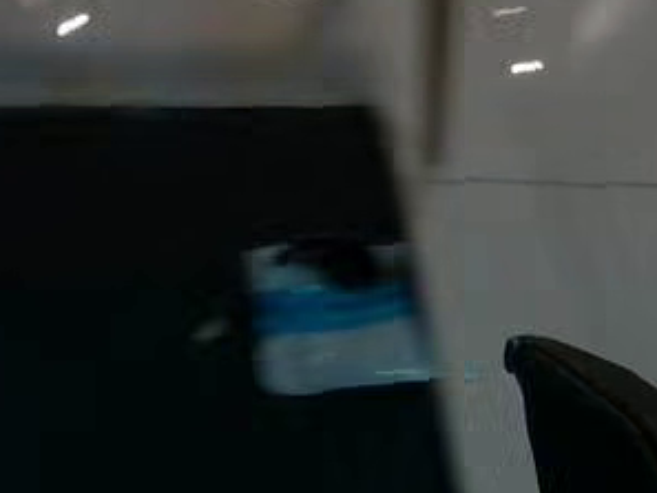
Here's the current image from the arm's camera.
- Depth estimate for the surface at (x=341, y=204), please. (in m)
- 1.045 m.
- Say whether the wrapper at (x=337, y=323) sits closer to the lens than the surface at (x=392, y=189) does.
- Yes.
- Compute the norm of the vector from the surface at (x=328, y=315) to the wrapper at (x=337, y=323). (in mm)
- 14 mm.
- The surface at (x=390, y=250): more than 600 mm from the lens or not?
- Yes.
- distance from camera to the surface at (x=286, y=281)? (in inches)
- 37.7 in.
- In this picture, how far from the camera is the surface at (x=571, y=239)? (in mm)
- 1048 mm.
